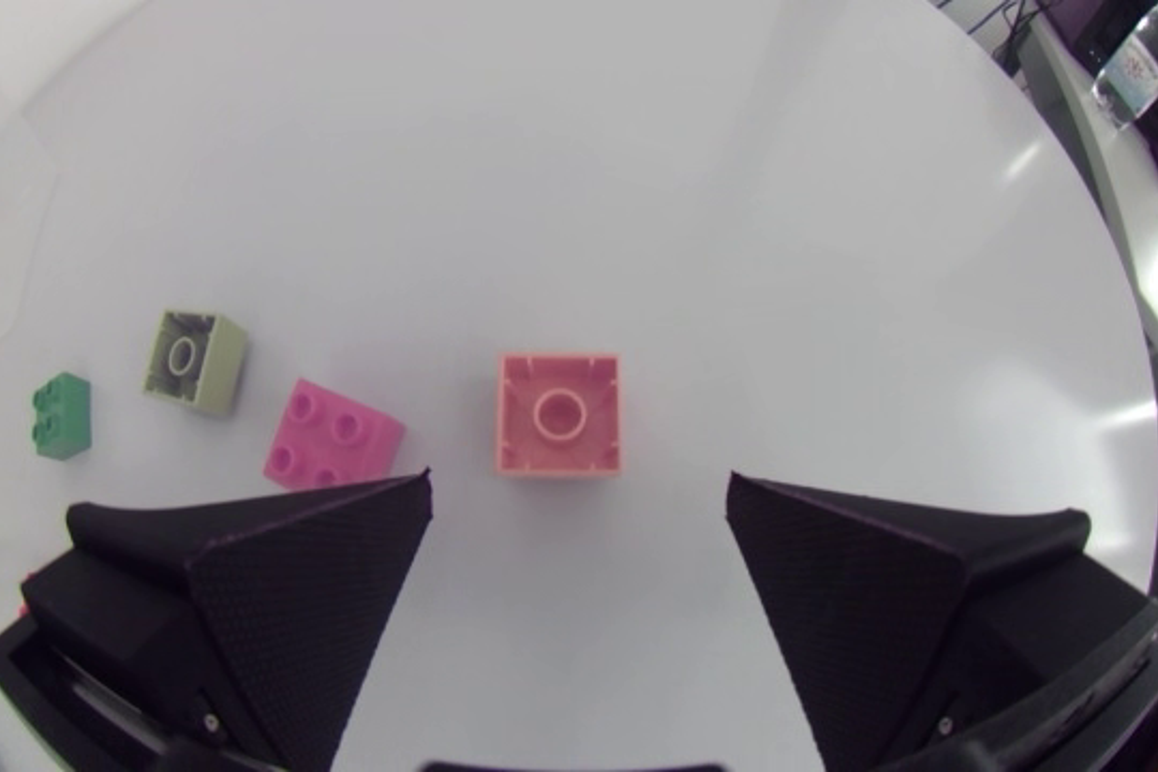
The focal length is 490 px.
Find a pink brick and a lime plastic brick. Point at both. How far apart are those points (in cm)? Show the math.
Pink brick: at (558, 387), depth: about 12.7 cm
Lime plastic brick: at (202, 342), depth: about 12.6 cm
Difference across the image: about 12.1 cm
Depth difference = 12.7 - 12.6 = 0.1 cm
Distance = sqrt(difference across the image^2 + depth difference^2) = sqrt(12.1^2 + 0.1^2) = 12.1 cm
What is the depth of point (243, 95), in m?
0.18
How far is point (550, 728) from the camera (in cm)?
11.6
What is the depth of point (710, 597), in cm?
12.9
